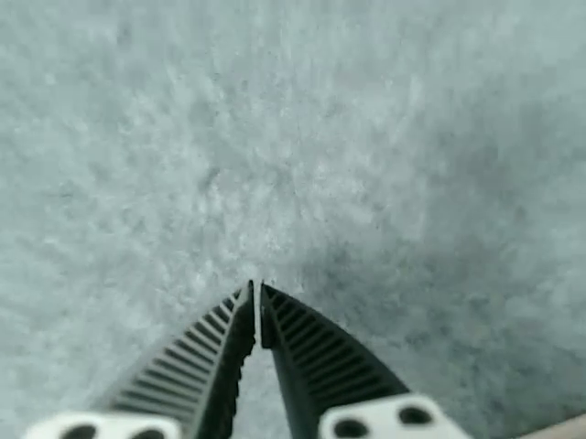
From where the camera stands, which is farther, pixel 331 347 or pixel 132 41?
pixel 132 41

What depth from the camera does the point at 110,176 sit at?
16.5 cm

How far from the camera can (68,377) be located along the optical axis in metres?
0.166

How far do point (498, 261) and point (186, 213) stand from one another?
128mm

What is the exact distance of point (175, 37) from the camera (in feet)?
0.536

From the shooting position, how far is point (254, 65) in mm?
165

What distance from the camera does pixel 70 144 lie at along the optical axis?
6.45 inches

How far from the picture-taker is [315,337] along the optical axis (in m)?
0.099

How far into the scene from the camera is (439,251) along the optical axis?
16.9 cm

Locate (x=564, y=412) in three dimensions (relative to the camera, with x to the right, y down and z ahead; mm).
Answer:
(116, 81, 171)

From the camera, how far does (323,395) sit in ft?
0.268

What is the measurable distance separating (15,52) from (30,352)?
0.384 feet

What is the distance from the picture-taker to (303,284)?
0.550 feet

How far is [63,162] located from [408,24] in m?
0.148

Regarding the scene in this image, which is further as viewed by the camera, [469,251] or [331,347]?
[469,251]

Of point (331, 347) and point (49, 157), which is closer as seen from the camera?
point (331, 347)

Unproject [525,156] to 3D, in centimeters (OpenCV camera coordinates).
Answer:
(9.9, -2.4, 17.2)

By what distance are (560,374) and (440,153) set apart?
10.4cm

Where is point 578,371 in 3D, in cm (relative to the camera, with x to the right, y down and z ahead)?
(12.2, 6.5, 17.2)

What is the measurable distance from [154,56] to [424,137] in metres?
0.112
